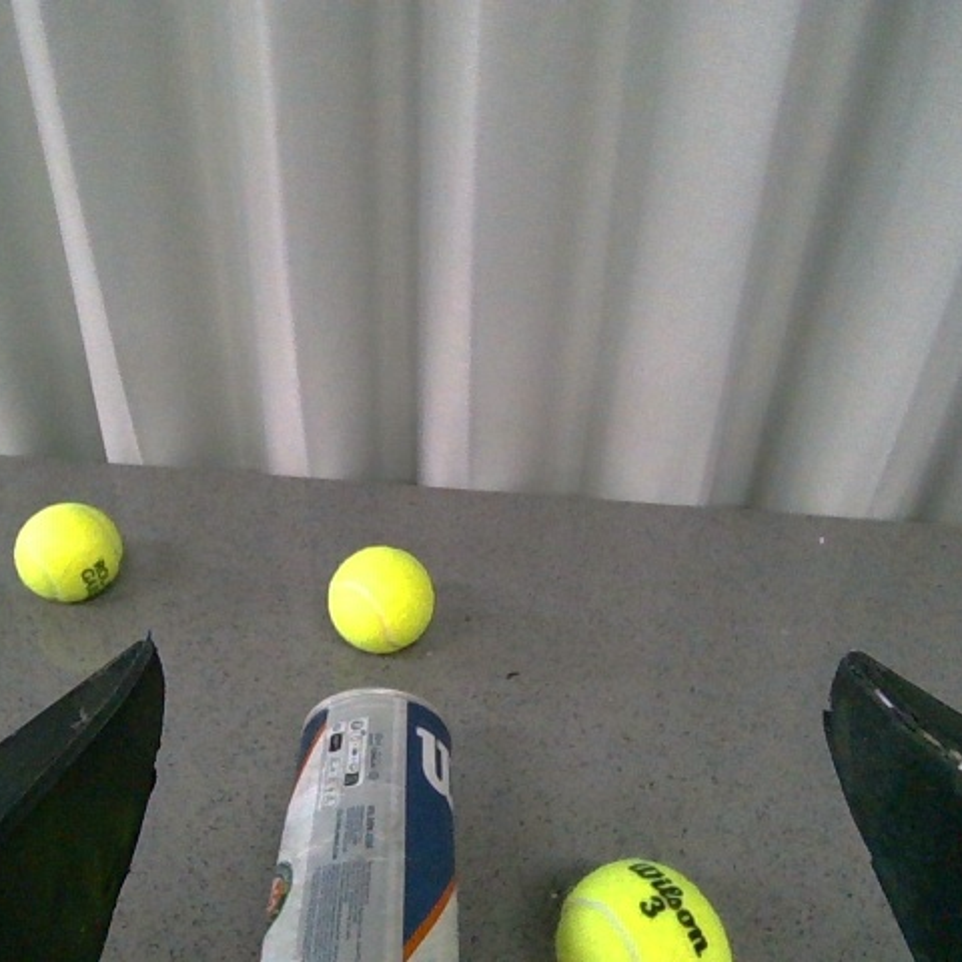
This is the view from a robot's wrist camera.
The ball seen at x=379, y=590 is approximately 6.9 cm in width.
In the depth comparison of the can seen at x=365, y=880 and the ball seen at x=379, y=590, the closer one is the can.
